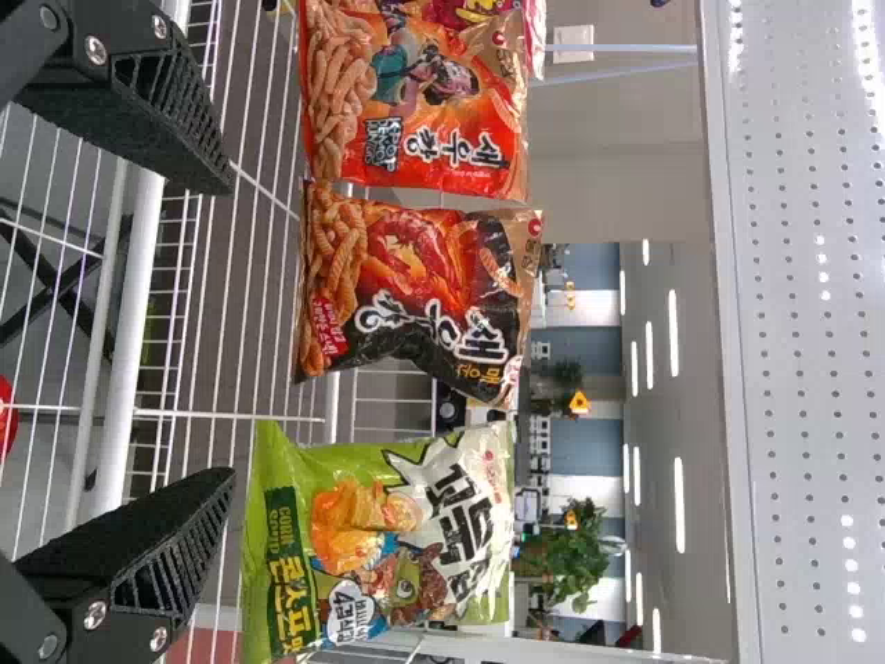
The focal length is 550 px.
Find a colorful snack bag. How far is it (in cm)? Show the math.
Pixel: (429, 287)
Endpoints: (301, 281), (530, 309)
Size in pixels = √((530 − 301)² + (309 − 281)²) = 231 px
Real size ≈ 18.8 cm
Depth = focal length × real size / size in pixels = 550 × 18.8 / 231 = 44.8 cm
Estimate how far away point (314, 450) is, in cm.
41.0
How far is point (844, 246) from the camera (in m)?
0.447
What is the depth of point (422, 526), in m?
0.412
